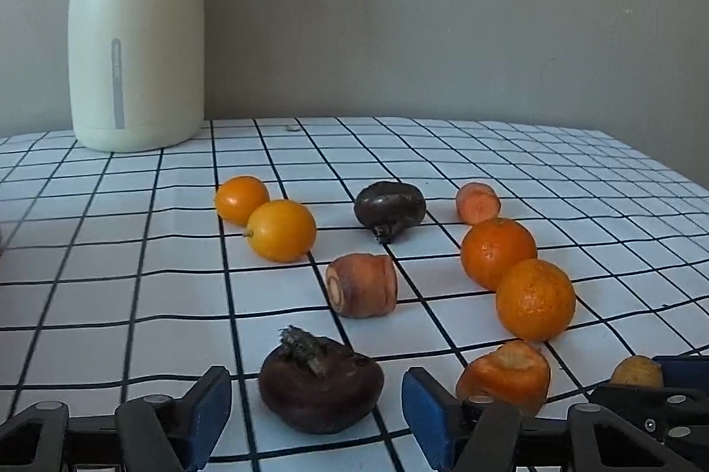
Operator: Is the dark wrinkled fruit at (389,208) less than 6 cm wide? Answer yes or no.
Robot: yes
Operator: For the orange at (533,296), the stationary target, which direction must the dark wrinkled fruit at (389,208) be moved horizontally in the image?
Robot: right
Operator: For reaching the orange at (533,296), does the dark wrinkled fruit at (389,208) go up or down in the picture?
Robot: down
